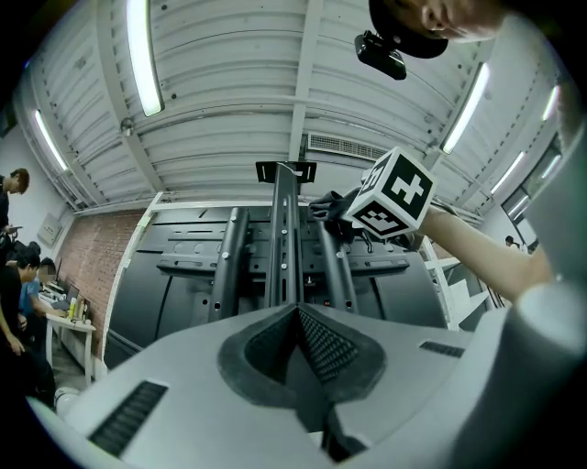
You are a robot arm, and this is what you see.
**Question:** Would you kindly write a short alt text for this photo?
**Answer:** A wide-angle view looking up in a workshop with a white metal ceiling, where a person in a cap reaches in beside a dark metal frame.

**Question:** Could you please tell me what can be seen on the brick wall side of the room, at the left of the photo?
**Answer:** People near a white table

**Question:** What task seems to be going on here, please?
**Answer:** Someone seems to be holding up a cube with black-and-white markers, perhaps to calibrate or track the equipment.

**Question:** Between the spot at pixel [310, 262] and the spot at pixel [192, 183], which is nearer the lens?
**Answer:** The spot at pixel [310, 262] is closest.

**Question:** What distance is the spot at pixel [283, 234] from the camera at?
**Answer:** Estimated at 0.328 m.

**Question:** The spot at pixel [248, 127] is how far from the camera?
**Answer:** 1.200 m, roughly.

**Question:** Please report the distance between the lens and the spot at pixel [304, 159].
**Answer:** It's roughly 1.369 m from the lens.

